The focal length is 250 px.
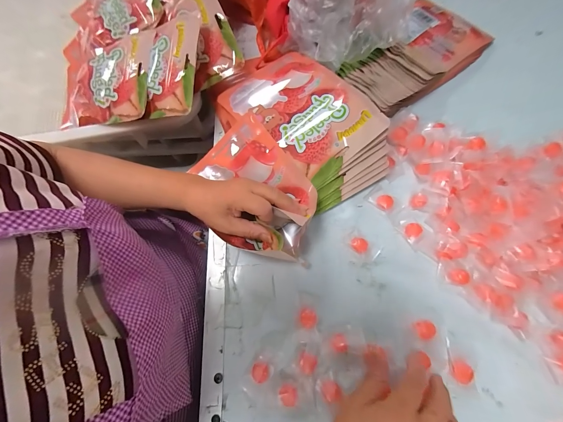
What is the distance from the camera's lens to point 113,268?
217 mm

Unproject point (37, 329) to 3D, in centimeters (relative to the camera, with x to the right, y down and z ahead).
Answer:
(-16.4, 8.0, 17.1)

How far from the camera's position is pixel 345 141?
1.139ft

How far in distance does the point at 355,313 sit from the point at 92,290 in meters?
0.27

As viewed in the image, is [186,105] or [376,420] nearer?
[376,420]

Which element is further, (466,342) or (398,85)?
(398,85)

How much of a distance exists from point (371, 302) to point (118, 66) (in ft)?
1.64

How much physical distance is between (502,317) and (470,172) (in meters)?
0.18

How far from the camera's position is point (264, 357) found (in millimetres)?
291

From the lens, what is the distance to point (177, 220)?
1.366 ft

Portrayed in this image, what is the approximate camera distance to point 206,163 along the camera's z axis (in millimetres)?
378

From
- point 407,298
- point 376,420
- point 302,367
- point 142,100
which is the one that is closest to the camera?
point 376,420

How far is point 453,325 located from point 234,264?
0.28m

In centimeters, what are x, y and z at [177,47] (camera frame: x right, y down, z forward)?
(-15.0, -23.8, 36.9)

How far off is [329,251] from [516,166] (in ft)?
0.94

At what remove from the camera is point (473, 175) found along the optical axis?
1.067 ft

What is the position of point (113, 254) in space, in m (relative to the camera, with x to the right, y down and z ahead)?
(-0.144, 0.037, 0.219)

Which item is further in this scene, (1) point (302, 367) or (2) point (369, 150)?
(2) point (369, 150)

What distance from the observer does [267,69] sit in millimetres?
414

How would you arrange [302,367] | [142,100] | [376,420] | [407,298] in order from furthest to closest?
[142,100] → [407,298] → [302,367] → [376,420]

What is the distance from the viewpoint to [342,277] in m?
0.33

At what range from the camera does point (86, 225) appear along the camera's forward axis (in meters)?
0.21
